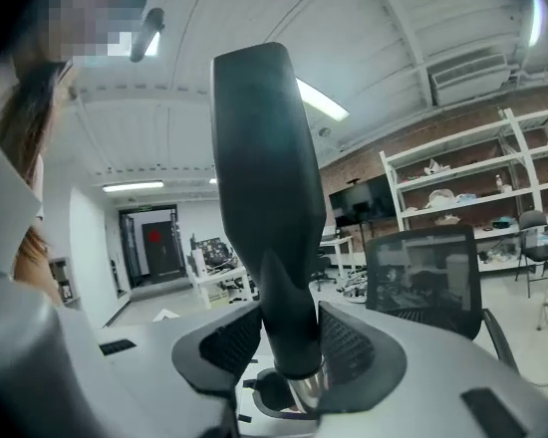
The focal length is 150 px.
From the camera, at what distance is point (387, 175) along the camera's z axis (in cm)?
190.7

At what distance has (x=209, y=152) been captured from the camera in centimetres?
291.7

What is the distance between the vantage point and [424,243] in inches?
18.08

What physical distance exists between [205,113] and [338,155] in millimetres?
2812

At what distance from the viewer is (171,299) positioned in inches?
130.72

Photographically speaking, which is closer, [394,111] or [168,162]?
[394,111]

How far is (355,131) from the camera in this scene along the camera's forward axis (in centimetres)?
281.5

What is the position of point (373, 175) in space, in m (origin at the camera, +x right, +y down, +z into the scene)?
(1.990, -0.914, 2.661)

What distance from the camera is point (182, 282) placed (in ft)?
14.291

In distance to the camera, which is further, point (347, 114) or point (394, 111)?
point (394, 111)

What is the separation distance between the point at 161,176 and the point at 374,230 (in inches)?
182.45

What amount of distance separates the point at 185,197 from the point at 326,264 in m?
4.531

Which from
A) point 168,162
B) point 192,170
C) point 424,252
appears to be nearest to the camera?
point 424,252

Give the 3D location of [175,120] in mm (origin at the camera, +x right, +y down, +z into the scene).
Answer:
(-1476, -1470, 1874)

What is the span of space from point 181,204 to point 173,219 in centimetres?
61.6

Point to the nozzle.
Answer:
[263, 200]

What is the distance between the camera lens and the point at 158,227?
15.417 feet

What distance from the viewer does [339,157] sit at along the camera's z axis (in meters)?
3.218
